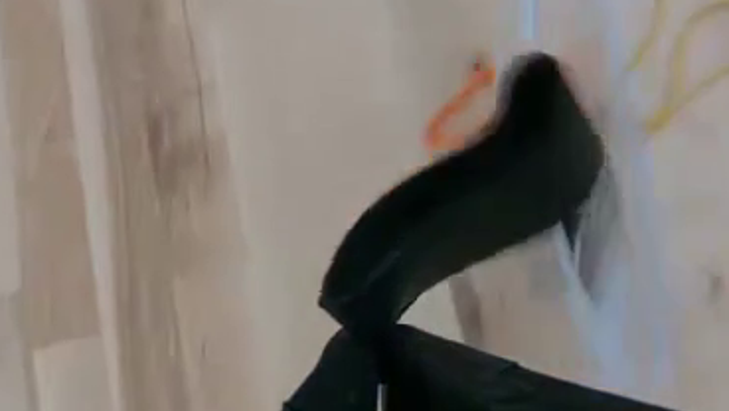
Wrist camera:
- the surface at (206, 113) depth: 13.1 in.
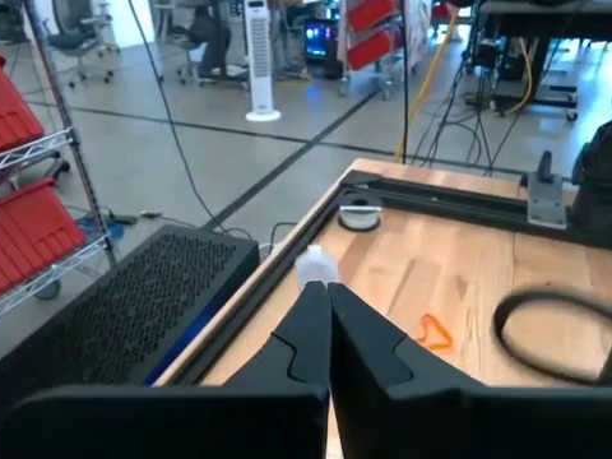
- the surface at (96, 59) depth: 208.6 in.
